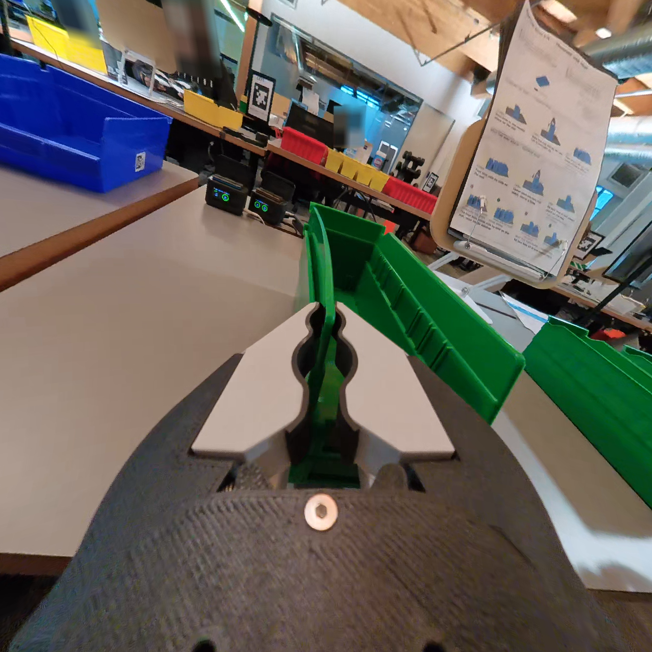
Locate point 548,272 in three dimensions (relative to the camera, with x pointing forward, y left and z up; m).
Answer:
(0.573, -0.466, 0.111)

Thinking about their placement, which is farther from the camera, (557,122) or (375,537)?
(557,122)

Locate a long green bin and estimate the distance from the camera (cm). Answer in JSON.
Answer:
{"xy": [416, 328], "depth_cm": 23.0}

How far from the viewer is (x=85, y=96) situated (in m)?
0.53

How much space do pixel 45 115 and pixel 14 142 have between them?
0.25 metres

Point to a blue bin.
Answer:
(70, 141)

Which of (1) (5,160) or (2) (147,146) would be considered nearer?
(1) (5,160)

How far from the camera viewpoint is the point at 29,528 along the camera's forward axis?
0.13 meters

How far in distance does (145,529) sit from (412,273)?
0.25 meters

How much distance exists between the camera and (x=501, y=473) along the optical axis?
6.0 centimetres

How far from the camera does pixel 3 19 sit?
1.19 metres

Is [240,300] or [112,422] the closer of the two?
[112,422]

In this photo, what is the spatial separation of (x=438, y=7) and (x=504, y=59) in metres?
6.64

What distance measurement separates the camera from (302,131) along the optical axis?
7.521 feet

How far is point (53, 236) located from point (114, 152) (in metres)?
0.19

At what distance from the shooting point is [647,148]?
490.3cm

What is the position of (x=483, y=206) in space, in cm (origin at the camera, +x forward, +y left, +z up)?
(51.9, -29.9, 22.6)

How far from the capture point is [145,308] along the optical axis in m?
0.27

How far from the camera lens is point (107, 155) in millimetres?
387
